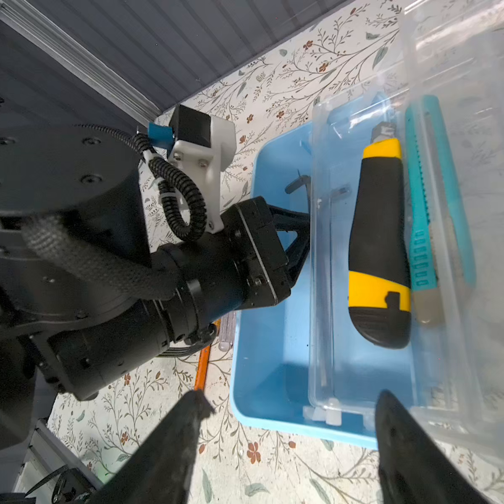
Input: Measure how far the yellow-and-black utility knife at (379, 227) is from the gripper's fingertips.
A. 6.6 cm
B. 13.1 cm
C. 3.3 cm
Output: B.
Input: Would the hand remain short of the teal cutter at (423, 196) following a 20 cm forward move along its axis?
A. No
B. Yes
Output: A.
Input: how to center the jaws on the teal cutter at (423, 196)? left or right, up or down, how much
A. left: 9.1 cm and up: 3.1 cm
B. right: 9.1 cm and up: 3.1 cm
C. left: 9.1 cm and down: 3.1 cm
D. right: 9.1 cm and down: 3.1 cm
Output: B.
